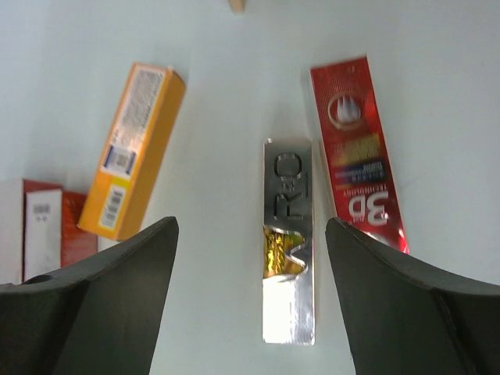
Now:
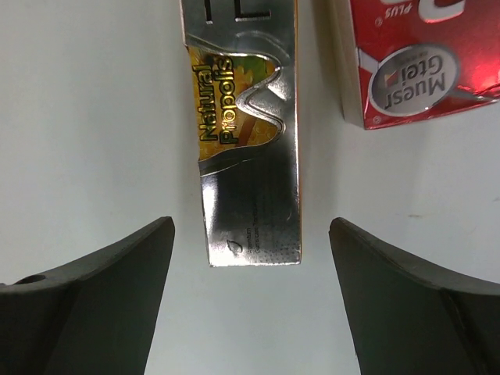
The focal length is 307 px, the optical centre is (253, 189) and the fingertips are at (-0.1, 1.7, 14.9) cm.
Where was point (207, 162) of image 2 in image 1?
[267, 280]
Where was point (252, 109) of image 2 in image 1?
[292, 257]
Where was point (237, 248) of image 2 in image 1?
[279, 331]
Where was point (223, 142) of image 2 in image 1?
[276, 271]
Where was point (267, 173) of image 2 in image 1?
[298, 289]
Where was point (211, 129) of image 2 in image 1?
[271, 264]
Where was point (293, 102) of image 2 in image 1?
[311, 256]
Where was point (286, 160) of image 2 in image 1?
[307, 284]
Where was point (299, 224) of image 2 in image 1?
[314, 320]
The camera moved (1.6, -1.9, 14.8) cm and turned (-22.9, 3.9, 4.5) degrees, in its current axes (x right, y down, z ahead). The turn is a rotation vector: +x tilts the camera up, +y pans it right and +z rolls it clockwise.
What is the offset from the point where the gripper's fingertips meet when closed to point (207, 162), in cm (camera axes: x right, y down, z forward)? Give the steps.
Match in image 1: (267, 280)
Lens distortion: small
Without the rotation = (267, 280) rotated by (22.9, -3.9, -4.5) degrees = (248, 154)
Disparity in x = 248 − 207 = 41 px
Pixels from centre = 248 − 253 = -5 px
Depth = (focal length × move right − pixels from centre × move ahead) ÷ disparity = (307 × 1.6 − (-5) × 14.8) ÷ 41 = (491.2 − (-74)) ÷ 41 = 565.2 ÷ 41 = 13.8 cm
Right of the camera = (x − centre x) × depth ÷ focal length = (207 − 253) × 13.8 ÷ 307 = -2.1 cm
Down from the camera = (y − centre y) × depth ÷ focal length = (162 − 189) × 13.8 ÷ 307 = -1.2 cm
From the fingertips = (right, down, depth) − fingertips = (-2.1, -1.2, 13.8) − (-0.1, 1.7, 14.9) = (-2.0, -2.9, -1.1) cm
Between the fingers? no
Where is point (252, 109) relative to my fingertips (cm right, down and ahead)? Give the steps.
Match in image 1: (292, 257)
Lens distortion: small
Without the rotation = (292, 257) rotated by (22.9, -3.9, -4.5) degrees = (271, 130)
Disparity in y = 130 − 109 = 21 px
Pixels from centre = 130 − 189 = -59 px
Depth = (focal length × move down − pixels from centre × move ahead) ÷ disparity = (307 × (-1.9) − (-59) × 14.8) ÷ 21 = (-583.3 − (-873.2)) ÷ 21 = 289.9 ÷ 21 = 13.8 cm
Right of the camera = (x − centre x) × depth ÷ focal length = (252 − 253) × 13.8 ÷ 307 = 0.0 cm
Down from the camera = (y − centre y) × depth ÷ focal length = (109 − 189) × 13.8 ÷ 307 = -3.6 cm
From the fingertips = (right, down, depth) − fingertips = (0.0, -3.6, 13.8) − (-0.1, 1.7, 14.9) = (0.1, -5.3, -1.1) cm
Between the fingers? no
